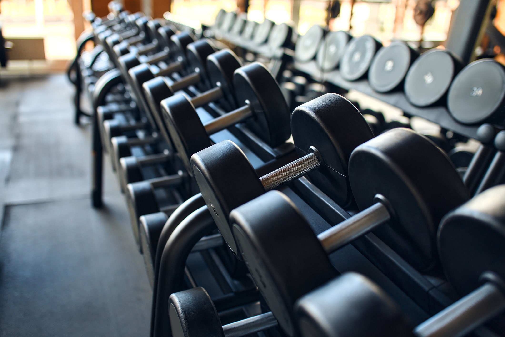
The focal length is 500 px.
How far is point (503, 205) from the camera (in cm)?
57.4
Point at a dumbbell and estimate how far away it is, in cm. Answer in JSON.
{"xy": [312, 146], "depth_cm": 83.7}
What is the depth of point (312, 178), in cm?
91.1
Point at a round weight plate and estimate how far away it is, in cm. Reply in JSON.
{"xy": [407, 190], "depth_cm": 66.0}
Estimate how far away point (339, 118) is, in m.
0.780
